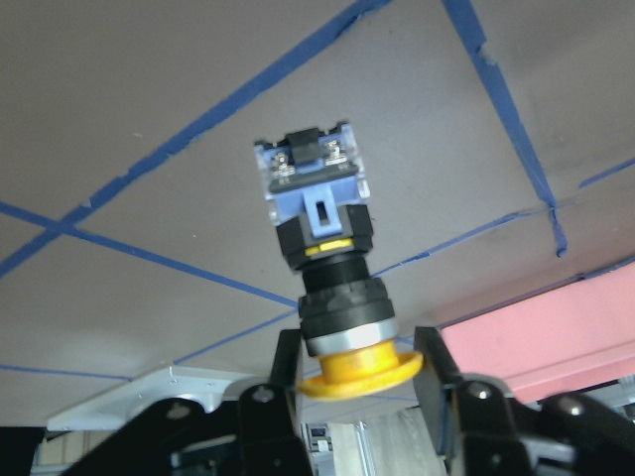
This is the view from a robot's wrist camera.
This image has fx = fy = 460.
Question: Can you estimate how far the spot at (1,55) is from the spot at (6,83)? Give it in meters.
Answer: 0.014 meters

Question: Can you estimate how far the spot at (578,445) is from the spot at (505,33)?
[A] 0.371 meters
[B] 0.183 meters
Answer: [B] 0.183 meters

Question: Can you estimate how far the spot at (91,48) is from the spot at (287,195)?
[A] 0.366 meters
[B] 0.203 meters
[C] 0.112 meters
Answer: [C] 0.112 meters

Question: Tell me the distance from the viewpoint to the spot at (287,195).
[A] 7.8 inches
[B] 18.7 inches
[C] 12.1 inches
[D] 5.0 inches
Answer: [D] 5.0 inches

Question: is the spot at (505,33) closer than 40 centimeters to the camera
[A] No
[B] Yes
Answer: [B] Yes

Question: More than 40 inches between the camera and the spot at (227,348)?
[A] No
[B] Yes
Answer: [A] No

